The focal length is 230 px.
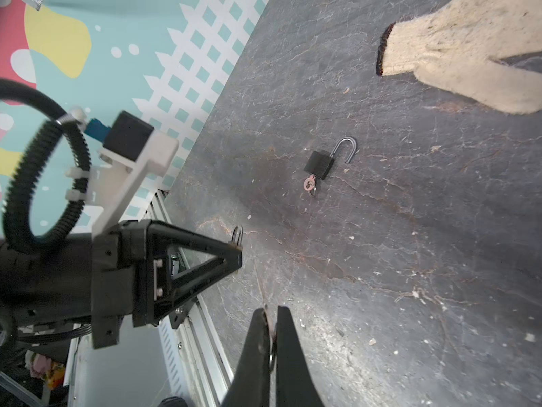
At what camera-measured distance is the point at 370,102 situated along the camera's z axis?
0.274 m

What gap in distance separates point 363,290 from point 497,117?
0.180m

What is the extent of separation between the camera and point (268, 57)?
47.3cm

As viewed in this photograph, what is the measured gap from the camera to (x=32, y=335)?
15.9 centimetres

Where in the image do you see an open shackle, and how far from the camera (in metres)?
(354,142), 0.269 metres

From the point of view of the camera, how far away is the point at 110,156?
16.5 centimetres

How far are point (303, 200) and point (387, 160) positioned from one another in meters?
0.110

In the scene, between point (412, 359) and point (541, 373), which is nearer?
point (541, 373)

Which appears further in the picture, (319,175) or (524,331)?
(319,175)

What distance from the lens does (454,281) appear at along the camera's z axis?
17.8 cm

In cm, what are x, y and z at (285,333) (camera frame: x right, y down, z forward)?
(0.5, 4.1, 7.9)

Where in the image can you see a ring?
(272, 329)

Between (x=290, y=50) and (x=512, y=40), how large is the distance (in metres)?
0.326

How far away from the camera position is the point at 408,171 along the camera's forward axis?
0.223m

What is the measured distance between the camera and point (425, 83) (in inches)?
9.09

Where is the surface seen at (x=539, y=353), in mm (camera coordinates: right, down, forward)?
(167, 87, 143)

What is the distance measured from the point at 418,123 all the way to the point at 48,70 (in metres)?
0.682

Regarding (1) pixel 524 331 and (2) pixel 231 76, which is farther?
(2) pixel 231 76

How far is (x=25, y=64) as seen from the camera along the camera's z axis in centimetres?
44.7
